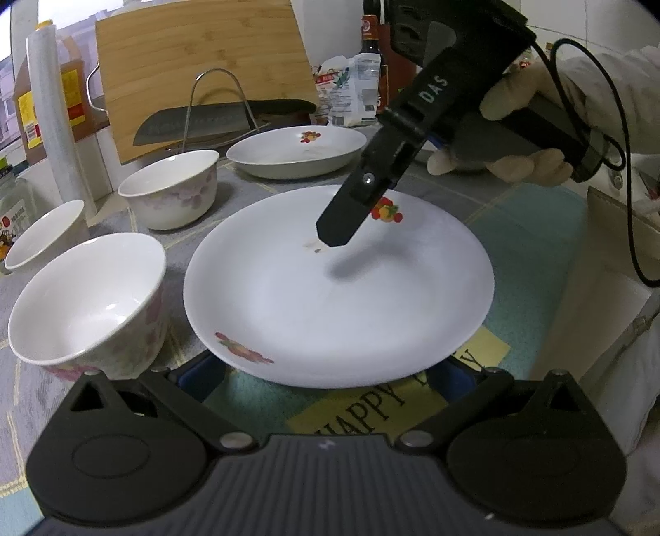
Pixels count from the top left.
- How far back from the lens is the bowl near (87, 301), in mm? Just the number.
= 162
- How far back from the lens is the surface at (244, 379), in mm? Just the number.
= 147
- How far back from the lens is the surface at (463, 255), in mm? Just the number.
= 172
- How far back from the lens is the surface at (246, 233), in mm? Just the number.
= 214
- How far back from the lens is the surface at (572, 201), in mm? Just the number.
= 305
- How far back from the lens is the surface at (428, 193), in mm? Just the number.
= 307
